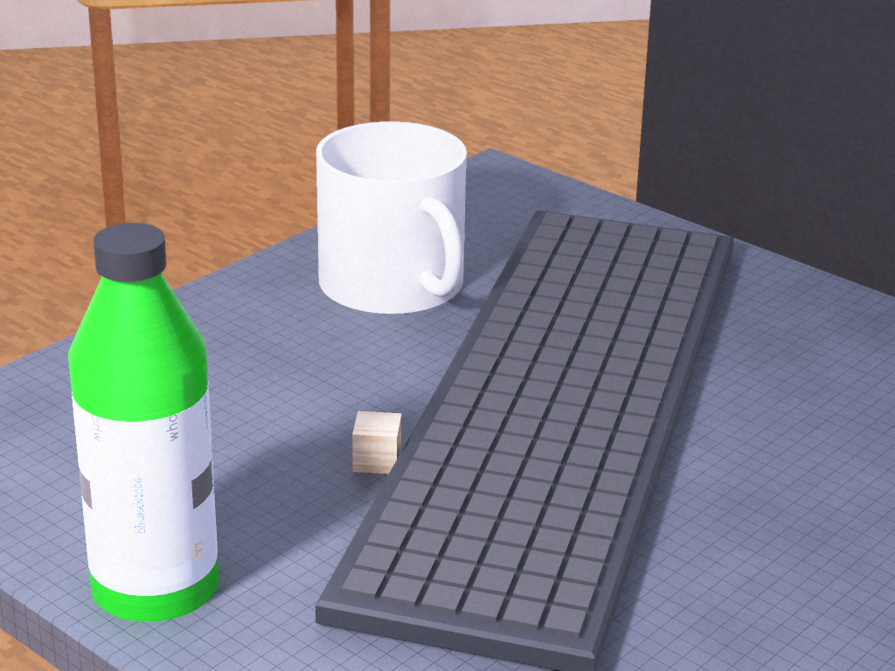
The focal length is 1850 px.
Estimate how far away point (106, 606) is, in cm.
85.2
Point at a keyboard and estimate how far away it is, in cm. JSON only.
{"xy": [537, 449], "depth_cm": 94.8}
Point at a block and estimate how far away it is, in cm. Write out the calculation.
Pixel: (376, 441)
Endpoints: (376, 412), (376, 473)
Size in pixels = 473 − 412 = 61 px
Real size ≈ 3.1 cm
Depth = focal length × real size ÷ size in pixels = 1850 × 3.1 ÷ 61 = 94.0 cm
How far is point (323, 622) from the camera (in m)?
0.845
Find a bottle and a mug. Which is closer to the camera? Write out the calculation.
Bottle: at (143, 436), depth ≈ 79.8 cm
Mug: at (391, 221), depth ≈ 107.7 cm
Compare the depths: 79.8 < 107.7
Closer to the camera: bottle
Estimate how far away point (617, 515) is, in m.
0.899
